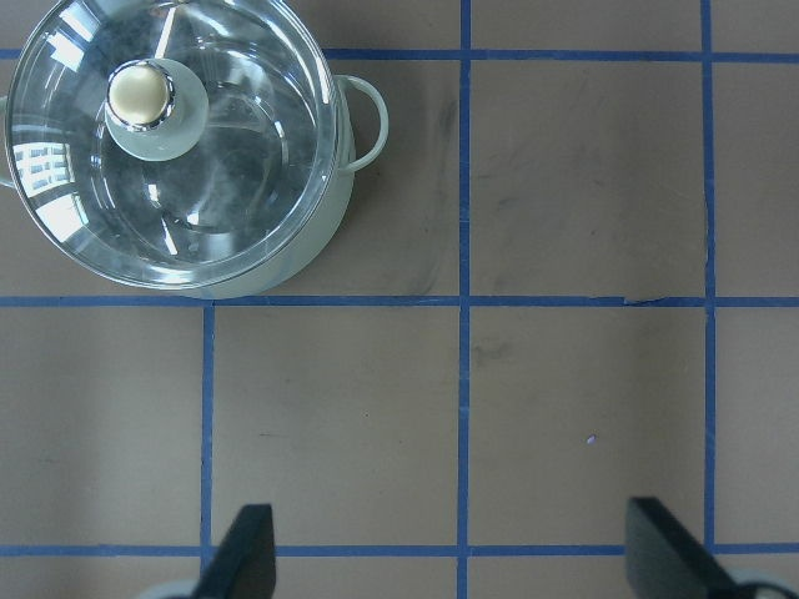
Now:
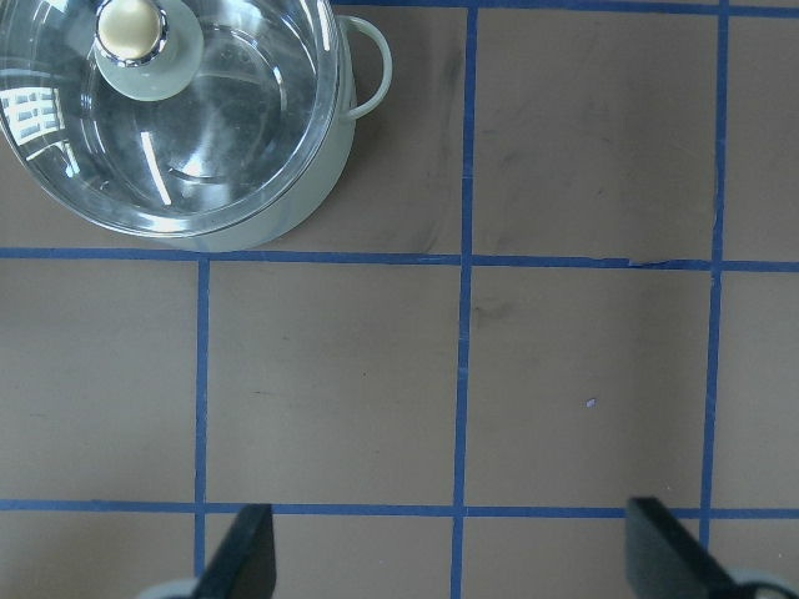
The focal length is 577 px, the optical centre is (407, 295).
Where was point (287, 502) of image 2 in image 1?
[292, 543]
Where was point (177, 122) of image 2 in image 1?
[183, 177]
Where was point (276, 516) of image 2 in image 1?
[281, 555]
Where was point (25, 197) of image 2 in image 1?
[36, 248]
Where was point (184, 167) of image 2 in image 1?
[190, 219]
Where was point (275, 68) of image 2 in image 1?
[277, 122]
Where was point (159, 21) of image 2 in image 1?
[166, 88]
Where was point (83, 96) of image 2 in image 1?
[93, 158]
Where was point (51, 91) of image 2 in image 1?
[63, 146]
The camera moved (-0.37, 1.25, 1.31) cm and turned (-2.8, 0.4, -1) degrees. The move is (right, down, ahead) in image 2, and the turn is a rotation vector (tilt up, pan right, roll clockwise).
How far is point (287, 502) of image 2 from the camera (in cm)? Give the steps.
Match in image 1: (292, 543)
Lens distortion: small
Corrected for the turn = (292, 543) rotated by (2.8, -0.4, 1) degrees = (286, 509)
Disparity in y = 509 - 502 = 7 px, too small to triangulate
Depth by eye ~ 54.4 cm
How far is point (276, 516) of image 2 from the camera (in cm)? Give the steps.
Match in image 1: (281, 555)
Lens distortion: small
Corrected for the turn = (281, 555) rotated by (2.8, -0.4, 1) degrees = (275, 520)
Disparity in y = 520 - 516 = 4 px, too small to triangulate
Depth by eye ~ 54.5 cm
